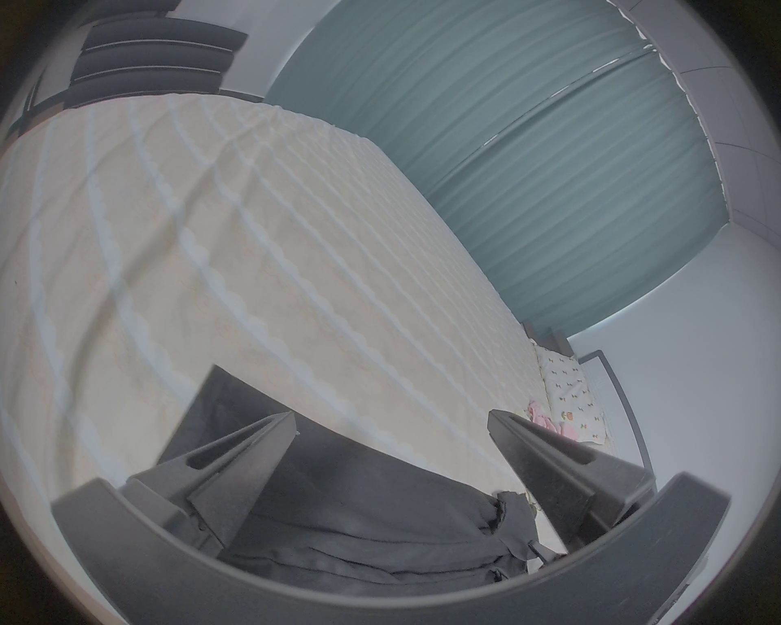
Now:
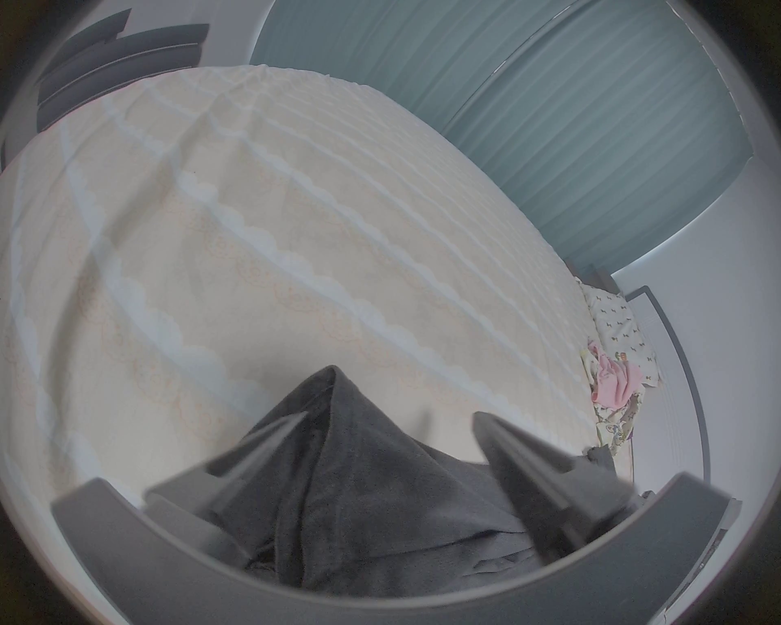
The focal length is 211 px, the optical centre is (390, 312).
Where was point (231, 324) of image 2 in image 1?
[207, 363]
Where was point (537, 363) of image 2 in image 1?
[455, 421]
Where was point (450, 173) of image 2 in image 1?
[415, 241]
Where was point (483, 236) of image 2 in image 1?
[428, 305]
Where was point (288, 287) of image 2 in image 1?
[249, 343]
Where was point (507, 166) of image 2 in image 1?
[479, 232]
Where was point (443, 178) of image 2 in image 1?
[406, 247]
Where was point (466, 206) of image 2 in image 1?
[420, 275]
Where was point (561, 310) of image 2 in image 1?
[500, 373]
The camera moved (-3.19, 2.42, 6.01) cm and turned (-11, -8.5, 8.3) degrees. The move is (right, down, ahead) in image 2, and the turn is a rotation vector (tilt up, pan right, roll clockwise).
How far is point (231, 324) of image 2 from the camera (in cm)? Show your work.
In image 1: (207, 363)
Lens distortion: too large to triangulate
Depth ≈ 9.1 cm
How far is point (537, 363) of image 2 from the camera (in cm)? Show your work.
In image 1: (455, 421)
Lens distortion: too large to triangulate
Depth ≈ 24.8 cm
